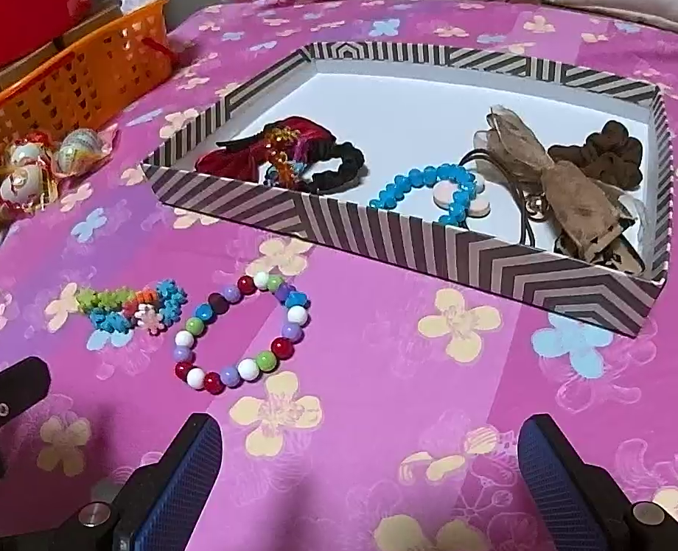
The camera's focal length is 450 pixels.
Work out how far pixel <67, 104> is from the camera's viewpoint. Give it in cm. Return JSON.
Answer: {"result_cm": 44.6}
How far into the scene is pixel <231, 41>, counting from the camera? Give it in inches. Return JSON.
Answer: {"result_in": 24.3}
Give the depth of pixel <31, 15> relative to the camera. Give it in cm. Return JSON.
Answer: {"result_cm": 38.2}
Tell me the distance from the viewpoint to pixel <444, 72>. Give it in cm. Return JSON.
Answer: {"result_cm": 36.8}
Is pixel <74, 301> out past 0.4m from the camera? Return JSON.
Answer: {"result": false}
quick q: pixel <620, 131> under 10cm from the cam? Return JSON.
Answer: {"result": false}
